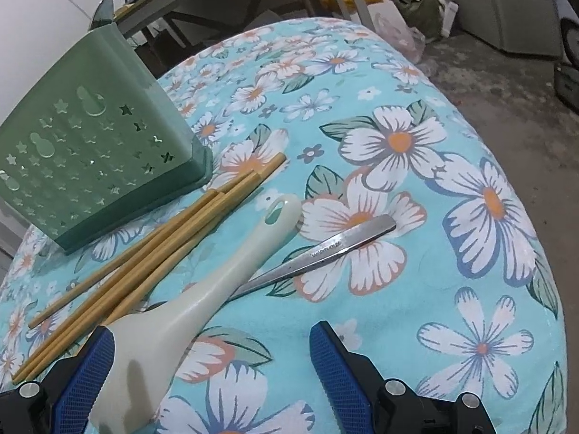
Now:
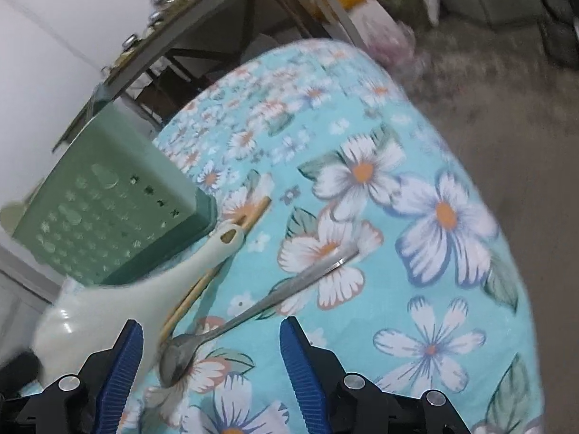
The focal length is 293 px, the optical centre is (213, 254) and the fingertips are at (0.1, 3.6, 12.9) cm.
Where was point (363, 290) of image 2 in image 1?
[403, 273]
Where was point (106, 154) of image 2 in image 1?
[96, 75]
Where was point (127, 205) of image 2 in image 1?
[110, 140]
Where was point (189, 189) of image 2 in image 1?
[186, 133]
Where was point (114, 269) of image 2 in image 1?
[83, 218]
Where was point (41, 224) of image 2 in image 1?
[6, 156]
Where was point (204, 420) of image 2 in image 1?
[190, 417]
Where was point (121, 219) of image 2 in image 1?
[101, 156]
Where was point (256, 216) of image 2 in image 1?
[267, 171]
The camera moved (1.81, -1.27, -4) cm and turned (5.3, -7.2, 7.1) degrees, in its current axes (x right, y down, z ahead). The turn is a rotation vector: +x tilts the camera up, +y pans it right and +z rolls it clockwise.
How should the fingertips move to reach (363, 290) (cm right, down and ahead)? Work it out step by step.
Match in image 1: (403, 273)
Lens distortion: too large to triangulate
Depth ≈ 12.7 cm
Right of the camera ≈ 7.2 cm
Down from the camera ≈ 1.7 cm
Offset = (right, down, depth) - fingertips = (7.2, 1.7, 12.7) - (0.1, 3.6, 12.9) = (7.1, -1.9, -0.2) cm
Is that point where the fingertips would close? no
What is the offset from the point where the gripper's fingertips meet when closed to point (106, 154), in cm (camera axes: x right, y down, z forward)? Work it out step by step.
Match in image 1: (96, 75)
Lens distortion: too large to triangulate
Depth ≈ 22.2 cm
Right of the camera ≈ -9.0 cm
Down from the camera ≈ -8.4 cm
Offset = (right, down, depth) - fingertips = (-9.0, -8.4, 22.2) - (0.1, 3.6, 12.9) = (-9.1, -12.0, 9.3) cm
Is that point where the fingertips would close? no
